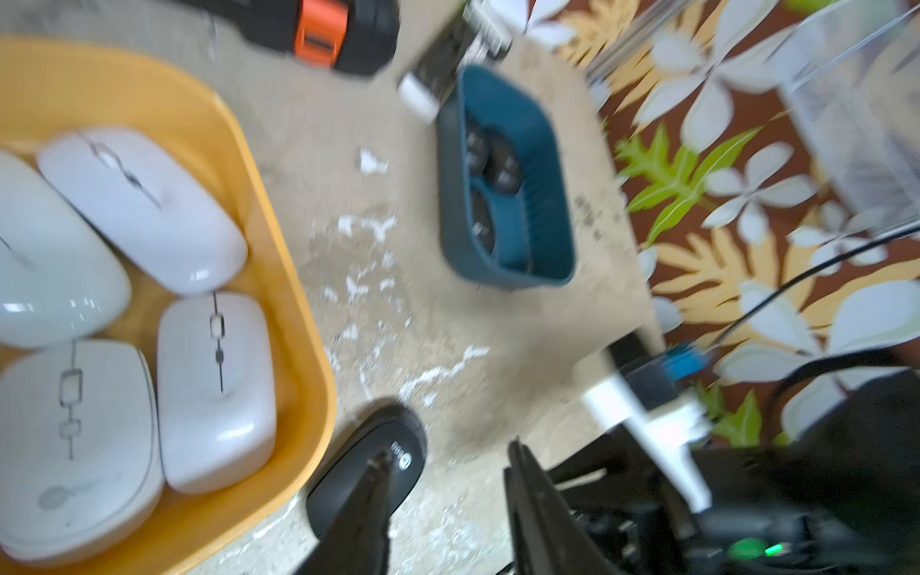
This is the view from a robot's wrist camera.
Q: From the tips of the fingers, how far forward along the approach axis is the blue bin @ x=532, y=258 (m)? Leave out the unit.
A: 0.329
Q: The gripper must shift which way to line up with the yellow bin @ x=151, y=92, left or right?
A: left
Q: Please say if the blue bin @ x=532, y=258 is on the left or right of the tool.
A: right
Q: Calculate the end-effector-frame translation, excluding approach, that aligns the gripper with the white mouse @ x=81, y=470. Use m.
A: left: 0.177, down: 0.055
Q: How far would my fingertips travel in a straight line to get to the white mice @ x=120, y=178 (m)? Leave out the unit.
A: 0.244
Q: How much does the wrist need to advance for the fingertips to be even with the white mouse @ x=81, y=470 (m)? Leave out the unit.
A: 0.035
Q: To point my fingers straight at the yellow bin @ x=151, y=92, up or down in my image?
A: up
Q: Give the along-axis distance from the fingertip plane to the yellow bin @ x=151, y=92. Use m. Leave out the unit.
A: 0.154
